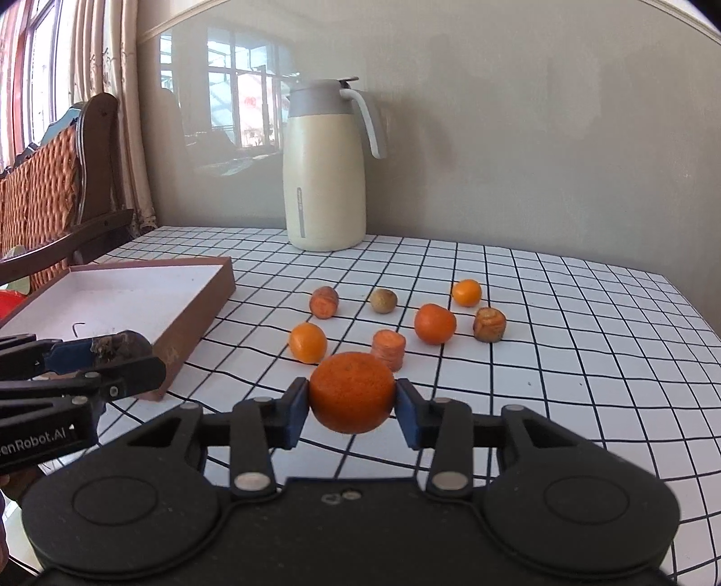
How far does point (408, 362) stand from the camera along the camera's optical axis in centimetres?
28.9

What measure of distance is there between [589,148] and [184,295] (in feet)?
2.196

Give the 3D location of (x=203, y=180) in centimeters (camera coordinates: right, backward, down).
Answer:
(-34.8, -69.6, -29.8)

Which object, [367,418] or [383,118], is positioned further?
[383,118]

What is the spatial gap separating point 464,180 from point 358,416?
1.688ft

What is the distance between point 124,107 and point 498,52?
859 mm

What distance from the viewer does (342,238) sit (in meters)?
0.518

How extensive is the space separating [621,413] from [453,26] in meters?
0.591

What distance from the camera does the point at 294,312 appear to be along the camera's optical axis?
369 mm

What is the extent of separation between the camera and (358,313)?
0.363 meters

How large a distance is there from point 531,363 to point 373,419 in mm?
215

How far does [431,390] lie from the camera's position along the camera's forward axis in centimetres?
25.8

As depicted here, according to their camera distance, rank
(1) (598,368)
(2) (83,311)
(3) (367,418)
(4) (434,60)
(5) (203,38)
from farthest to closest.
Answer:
(5) (203,38) > (4) (434,60) > (2) (83,311) > (1) (598,368) > (3) (367,418)

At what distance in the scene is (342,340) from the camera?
12.70 inches

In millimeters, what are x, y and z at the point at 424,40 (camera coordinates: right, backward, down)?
(121, -425, -448)

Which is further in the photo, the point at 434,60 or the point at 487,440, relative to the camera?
the point at 434,60

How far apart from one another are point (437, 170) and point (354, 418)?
0.516 m

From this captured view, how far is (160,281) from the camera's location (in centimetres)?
41.8

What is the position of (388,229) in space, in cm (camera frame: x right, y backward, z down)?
(6.7, -61.1, -14.4)

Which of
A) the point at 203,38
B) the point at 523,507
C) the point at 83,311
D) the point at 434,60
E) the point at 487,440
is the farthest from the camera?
the point at 203,38

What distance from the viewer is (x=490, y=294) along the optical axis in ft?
1.281

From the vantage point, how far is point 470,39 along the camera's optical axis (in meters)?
0.400

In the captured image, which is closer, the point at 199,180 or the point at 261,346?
the point at 261,346
